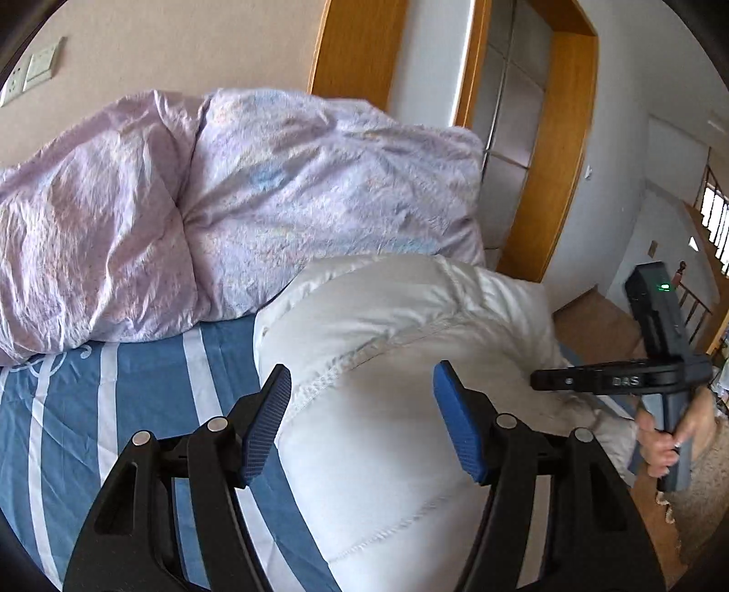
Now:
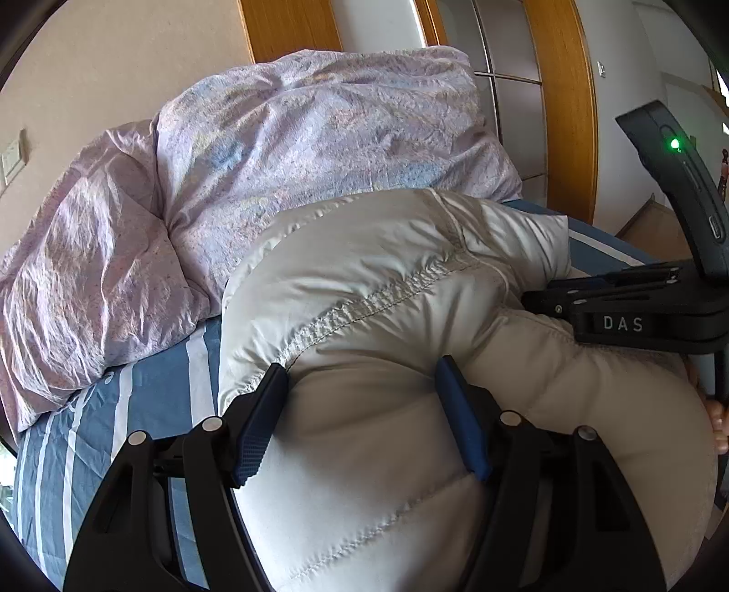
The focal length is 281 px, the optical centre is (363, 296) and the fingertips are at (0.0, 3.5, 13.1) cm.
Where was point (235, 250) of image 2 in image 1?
[252, 270]
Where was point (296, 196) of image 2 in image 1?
[318, 242]
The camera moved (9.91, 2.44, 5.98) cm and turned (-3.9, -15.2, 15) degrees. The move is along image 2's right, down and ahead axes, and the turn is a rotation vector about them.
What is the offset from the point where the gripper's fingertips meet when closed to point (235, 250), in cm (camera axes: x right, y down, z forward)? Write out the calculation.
In image 1: (252, 270)
Lens distortion: small
Without the rotation = (252, 270) rotated by (3.9, 15.2, -15) degrees = (326, 272)
Shift in x = 326 − 235 = 91 px
Pixels from centre = 326 − 363 = -37 px
Depth = (focal length × move right − pixels from centre × move ahead) / shift = (281 × 9.91 − (-37) × 5.98) / 91 = (2784.71 − (-221.26)) / 91 = 3005.97 / 91 = 33.0 cm
Right of the camera ≈ -16.3 cm
Down from the camera ≈ -5.9 cm
Offset = (right, down, depth) − fingertips = (-16.3, -5.9, 33.0) − (0.0, 3.5, 13.1) = (-16.3, -9.4, 19.9) cm
Would closing now pinch that exact spot? no
